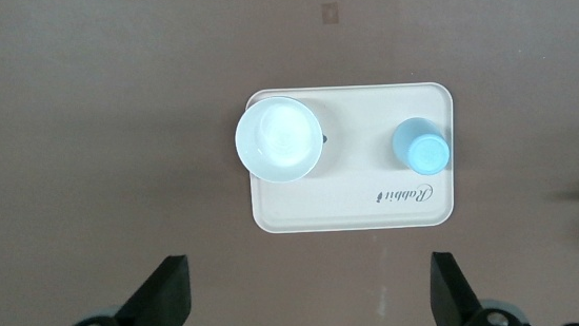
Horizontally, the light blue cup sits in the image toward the right.
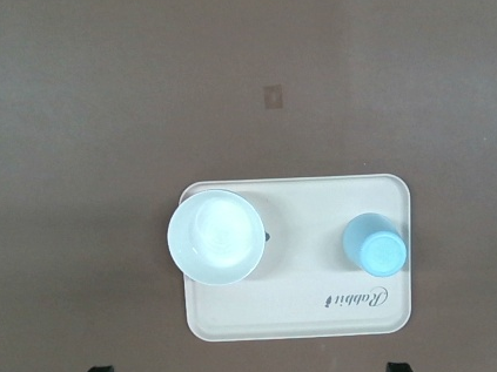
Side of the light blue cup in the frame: right.
